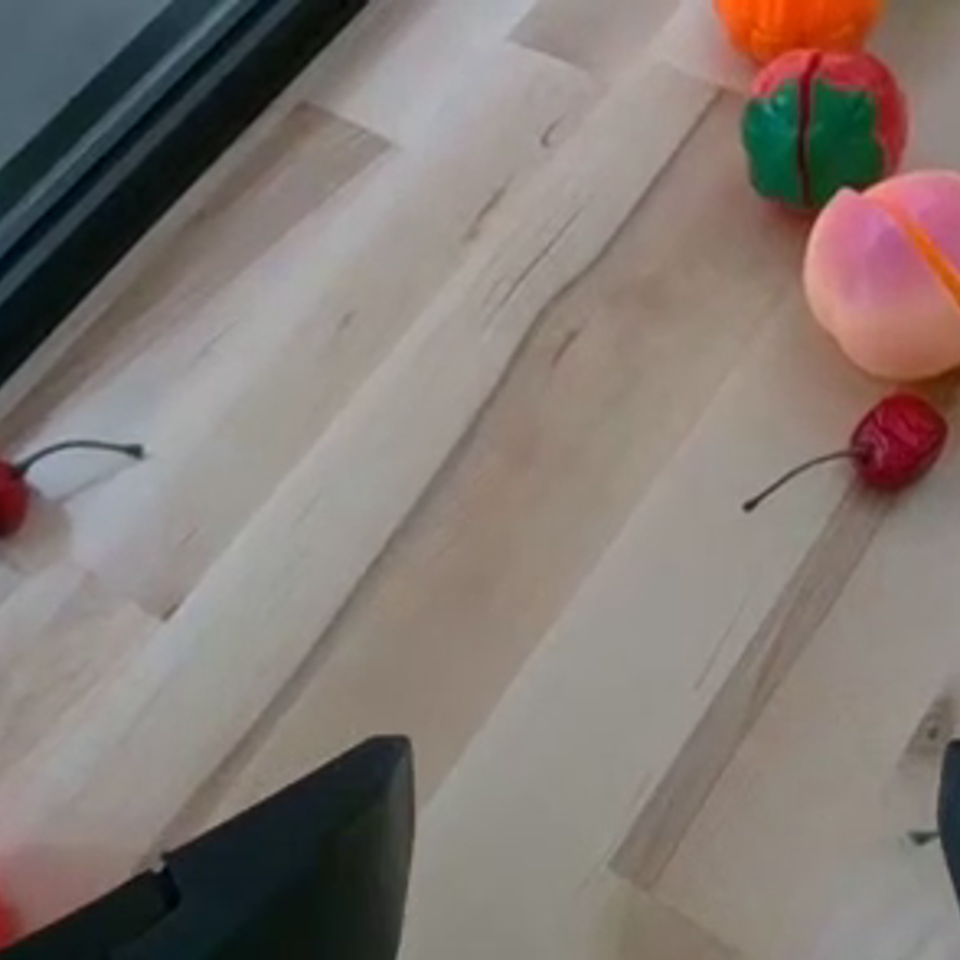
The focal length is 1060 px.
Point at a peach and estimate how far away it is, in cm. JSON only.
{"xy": [919, 266], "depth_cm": 24.9}
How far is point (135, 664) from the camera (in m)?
0.275
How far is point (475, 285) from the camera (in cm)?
31.1
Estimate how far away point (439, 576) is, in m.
0.276
